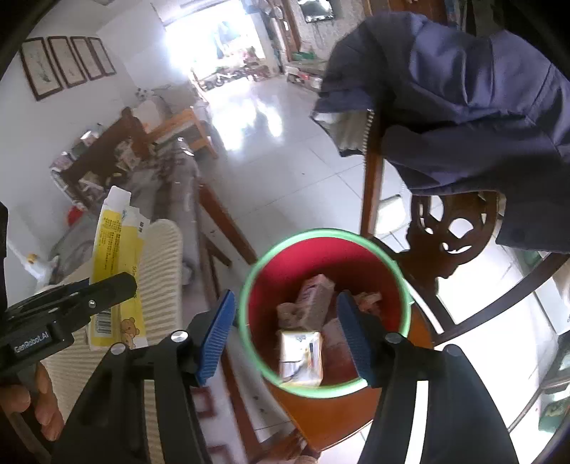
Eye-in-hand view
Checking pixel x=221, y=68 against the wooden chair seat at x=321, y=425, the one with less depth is the wooden chair seat at x=321, y=425.
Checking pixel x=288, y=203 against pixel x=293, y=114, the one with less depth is pixel x=288, y=203.
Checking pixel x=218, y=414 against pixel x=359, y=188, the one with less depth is pixel x=218, y=414.
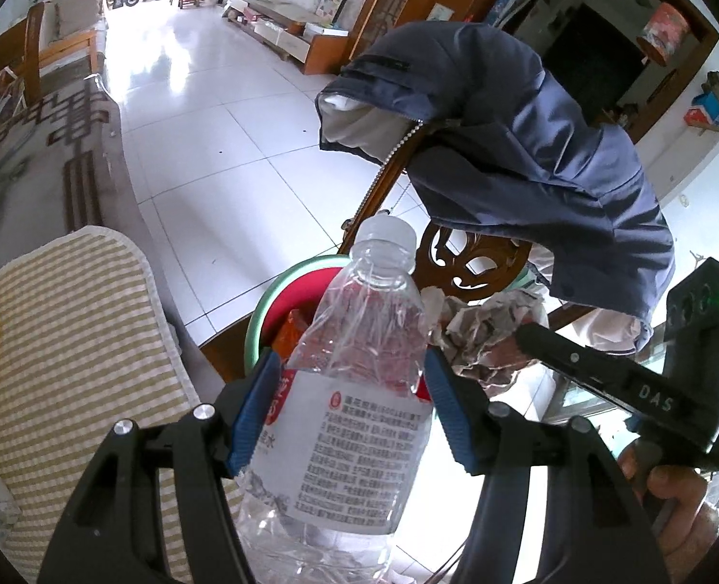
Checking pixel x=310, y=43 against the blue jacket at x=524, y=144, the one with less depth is the blue jacket at x=524, y=144.
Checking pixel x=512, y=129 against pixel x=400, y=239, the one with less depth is pixel x=400, y=239.
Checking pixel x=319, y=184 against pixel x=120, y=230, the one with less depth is pixel x=120, y=230.
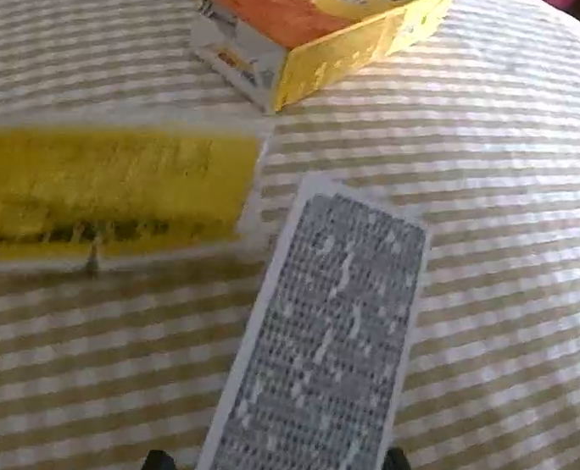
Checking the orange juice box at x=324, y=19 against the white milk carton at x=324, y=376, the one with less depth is the white milk carton.
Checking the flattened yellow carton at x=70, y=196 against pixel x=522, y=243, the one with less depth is the flattened yellow carton at x=70, y=196.
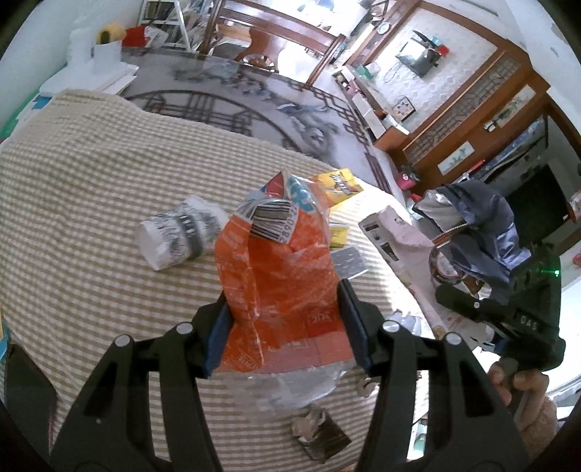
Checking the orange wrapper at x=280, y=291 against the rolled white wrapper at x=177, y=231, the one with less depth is the orange wrapper.
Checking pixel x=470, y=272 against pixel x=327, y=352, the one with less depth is pixel x=327, y=352.
